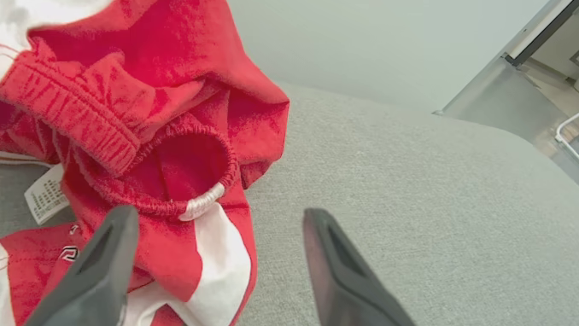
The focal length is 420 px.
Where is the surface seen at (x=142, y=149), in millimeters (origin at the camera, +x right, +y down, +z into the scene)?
(-63, -6, 173)

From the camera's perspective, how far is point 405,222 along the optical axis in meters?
0.421

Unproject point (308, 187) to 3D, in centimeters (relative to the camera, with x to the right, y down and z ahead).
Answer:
(1.6, 2.2, 37.5)

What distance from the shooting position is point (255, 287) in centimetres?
26.0

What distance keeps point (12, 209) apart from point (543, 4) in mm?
1171

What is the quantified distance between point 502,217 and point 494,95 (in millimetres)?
2896

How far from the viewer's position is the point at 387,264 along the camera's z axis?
0.358 metres

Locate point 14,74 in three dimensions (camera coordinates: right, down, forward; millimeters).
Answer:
(-94, -31, 131)

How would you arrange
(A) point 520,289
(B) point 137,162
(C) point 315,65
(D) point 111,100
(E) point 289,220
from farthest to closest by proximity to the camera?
(C) point 315,65 → (A) point 520,289 → (E) point 289,220 → (B) point 137,162 → (D) point 111,100

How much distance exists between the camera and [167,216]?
18.8 centimetres

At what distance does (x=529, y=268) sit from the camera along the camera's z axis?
498 mm

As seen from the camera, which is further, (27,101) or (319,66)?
(319,66)

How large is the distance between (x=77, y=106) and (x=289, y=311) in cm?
17.9

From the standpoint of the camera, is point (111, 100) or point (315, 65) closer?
point (111, 100)

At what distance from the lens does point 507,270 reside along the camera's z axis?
0.463 metres

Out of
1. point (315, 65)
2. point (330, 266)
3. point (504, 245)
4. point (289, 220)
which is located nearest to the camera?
point (330, 266)

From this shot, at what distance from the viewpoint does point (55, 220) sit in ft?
0.694

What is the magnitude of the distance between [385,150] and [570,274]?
0.267 meters

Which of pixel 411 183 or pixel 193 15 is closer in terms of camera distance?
pixel 193 15

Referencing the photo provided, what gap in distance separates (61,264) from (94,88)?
0.089 meters

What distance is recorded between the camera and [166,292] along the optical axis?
20.3 cm

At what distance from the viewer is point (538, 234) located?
0.583 metres

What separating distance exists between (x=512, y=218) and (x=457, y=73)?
65.0 cm
